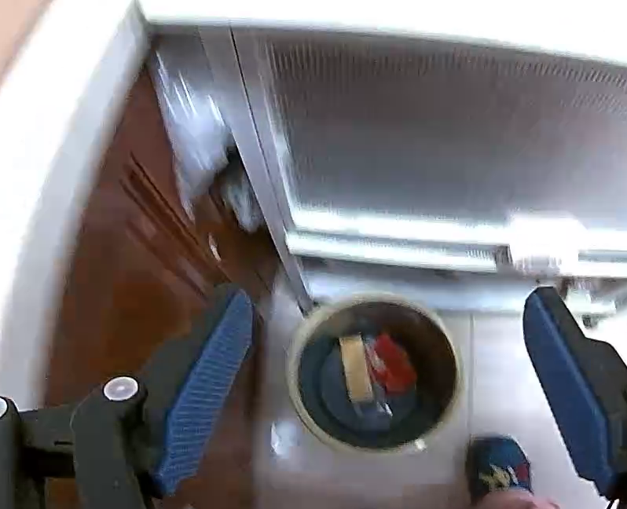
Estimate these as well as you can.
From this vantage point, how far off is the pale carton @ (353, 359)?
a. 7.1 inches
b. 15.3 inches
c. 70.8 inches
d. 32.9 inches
d.
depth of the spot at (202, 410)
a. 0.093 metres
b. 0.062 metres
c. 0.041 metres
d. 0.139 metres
a.
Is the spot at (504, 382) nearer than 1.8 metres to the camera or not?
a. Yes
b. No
a.
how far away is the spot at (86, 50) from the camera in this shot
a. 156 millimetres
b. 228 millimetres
b.
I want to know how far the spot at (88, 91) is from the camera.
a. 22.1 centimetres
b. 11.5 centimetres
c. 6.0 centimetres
a.
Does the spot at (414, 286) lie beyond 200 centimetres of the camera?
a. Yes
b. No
b.
